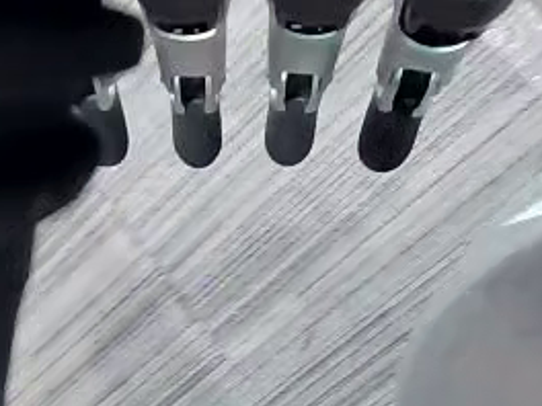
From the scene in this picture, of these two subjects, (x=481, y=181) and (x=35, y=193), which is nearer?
(x=35, y=193)

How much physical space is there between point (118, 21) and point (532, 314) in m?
0.127

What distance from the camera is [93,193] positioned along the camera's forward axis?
66.7 centimetres

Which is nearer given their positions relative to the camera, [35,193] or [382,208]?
[35,193]

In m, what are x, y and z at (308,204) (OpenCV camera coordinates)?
(0.035, 0.003, 0.613)

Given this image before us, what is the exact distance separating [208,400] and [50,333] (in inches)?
7.86

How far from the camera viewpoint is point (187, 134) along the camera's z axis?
167 millimetres

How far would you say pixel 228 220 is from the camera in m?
0.628

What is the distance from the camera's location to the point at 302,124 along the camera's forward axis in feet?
0.556

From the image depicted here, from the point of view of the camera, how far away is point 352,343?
0.588 meters

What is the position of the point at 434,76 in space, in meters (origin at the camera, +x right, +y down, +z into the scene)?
(0.033, -0.026, 0.140)

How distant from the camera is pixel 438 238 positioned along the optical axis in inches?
23.01

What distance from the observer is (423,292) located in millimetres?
580

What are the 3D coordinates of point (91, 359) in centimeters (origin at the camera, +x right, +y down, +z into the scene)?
(-19.7, 17.2, 64.8)

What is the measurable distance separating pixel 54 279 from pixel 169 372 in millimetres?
170

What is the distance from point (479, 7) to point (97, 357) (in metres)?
0.612

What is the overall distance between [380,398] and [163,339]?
0.225 m

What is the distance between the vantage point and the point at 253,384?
0.605 metres

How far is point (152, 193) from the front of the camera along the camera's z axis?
2.131 feet

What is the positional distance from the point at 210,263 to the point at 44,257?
0.200 m
